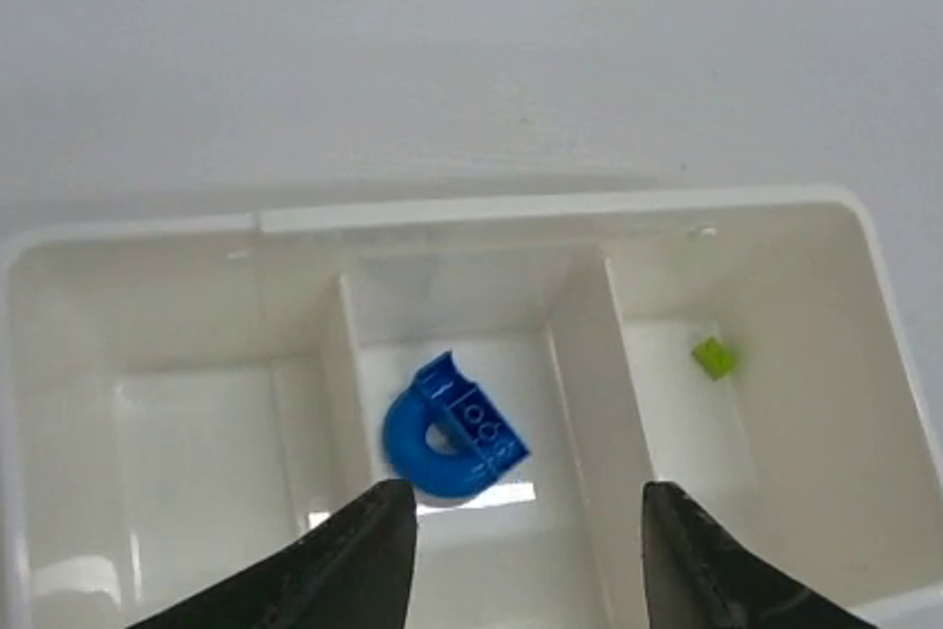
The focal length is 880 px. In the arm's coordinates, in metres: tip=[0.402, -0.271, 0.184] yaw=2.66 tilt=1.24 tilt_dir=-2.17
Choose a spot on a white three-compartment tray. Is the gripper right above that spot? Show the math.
White three-compartment tray: at (202, 370)
Going straight down, the gripper lands at: (402, 605)
Error right in the picture: about -0.075 m
Error up in the picture: about 0.078 m
Picture right, in the arm's axes = (cos(yaw), sin(yaw)) = (cos(2.66), sin(2.66)) = (-0.886, 0.463)
Picture up, in the arm's axes = (-sin(yaw), cos(yaw)) = (-0.463, -0.886)
Move = error right * picture right + error up * picture up = -0.075 * (-0.886, 0.463) + 0.078 * (-0.463, -0.886) = (0.030, -0.104) m
Target = tip + move = (0.402, -0.271) + (0.030, -0.104) = (0.432, -0.375) m
Distance to move = sqrt(0.030^2 + (-0.104)^2) = 0.108 m
Lined up (within 0.02 m)? 0.108 >= 0.02, so no
